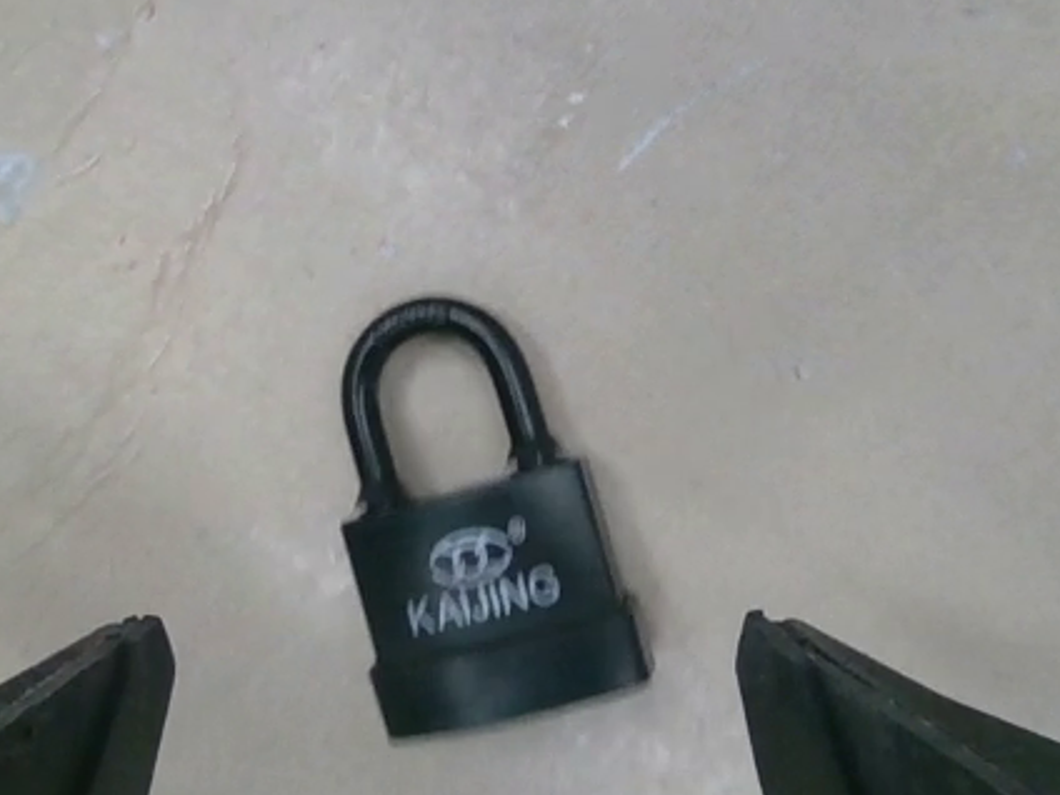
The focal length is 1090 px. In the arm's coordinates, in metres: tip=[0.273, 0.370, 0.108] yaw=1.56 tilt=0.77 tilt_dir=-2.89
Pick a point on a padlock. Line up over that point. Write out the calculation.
Padlock: pixel (486, 578)
Where the gripper would land: (544, 539)
Error right in the picture ≈ -0.012 m
Error up in the picture ≈ -0.007 m
Picture right, in the arm's axes = (cos(yaw), sin(yaw)) = (cos(1.56), sin(1.56)) = (0.011, 1.000)
Picture up, in the arm's axes = (-sin(yaw), cos(yaw)) = (-1.000, 0.011)
Move = error right × picture right + error up × picture up = -0.012 × (0.011, 1.000) + (-0.007) × (-1.000, 0.011) = (0.007, -0.012) m
Target = tip + move = (0.273, 0.370) + (0.007, -0.012) = (0.280, 0.358) m
Length of the move = √(0.007² + (-0.012)²) = 0.014 m
Lined up already (within 0.02 m)? 0.014 < 0.02, so yes
